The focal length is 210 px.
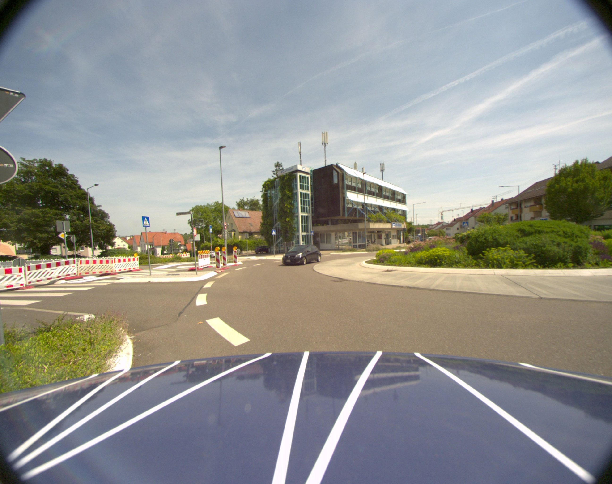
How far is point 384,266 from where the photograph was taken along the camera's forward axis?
11.6m

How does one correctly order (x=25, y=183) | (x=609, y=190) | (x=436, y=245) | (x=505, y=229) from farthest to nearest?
(x=25, y=183)
(x=609, y=190)
(x=436, y=245)
(x=505, y=229)

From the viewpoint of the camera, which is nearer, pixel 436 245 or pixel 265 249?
pixel 436 245

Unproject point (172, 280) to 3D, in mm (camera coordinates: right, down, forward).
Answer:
(-6446, 1732, 10316)

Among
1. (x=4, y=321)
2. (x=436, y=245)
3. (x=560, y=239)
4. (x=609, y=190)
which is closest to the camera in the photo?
(x=4, y=321)

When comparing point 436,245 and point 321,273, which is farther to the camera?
point 436,245

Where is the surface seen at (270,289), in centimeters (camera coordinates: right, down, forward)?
(-132, 165, 779)

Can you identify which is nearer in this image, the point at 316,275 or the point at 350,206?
the point at 316,275

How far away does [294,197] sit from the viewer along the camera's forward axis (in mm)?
33992

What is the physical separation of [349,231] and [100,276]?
26606 mm

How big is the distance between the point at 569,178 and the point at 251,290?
38.2m

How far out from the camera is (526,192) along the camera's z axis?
48.8m

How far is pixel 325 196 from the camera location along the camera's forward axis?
35.0m

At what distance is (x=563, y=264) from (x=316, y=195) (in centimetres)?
3120

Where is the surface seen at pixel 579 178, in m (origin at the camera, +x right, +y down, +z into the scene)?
(30.67, -7.38, 24.24)

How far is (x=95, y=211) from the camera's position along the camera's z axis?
29.2 metres

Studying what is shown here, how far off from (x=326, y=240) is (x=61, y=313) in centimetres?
3199

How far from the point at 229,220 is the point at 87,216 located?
1246 inches

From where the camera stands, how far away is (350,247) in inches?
1121

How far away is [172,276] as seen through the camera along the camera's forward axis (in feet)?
38.4

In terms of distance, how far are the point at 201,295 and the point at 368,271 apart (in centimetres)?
774

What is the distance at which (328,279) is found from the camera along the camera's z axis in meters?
9.41

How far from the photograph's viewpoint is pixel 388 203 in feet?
151
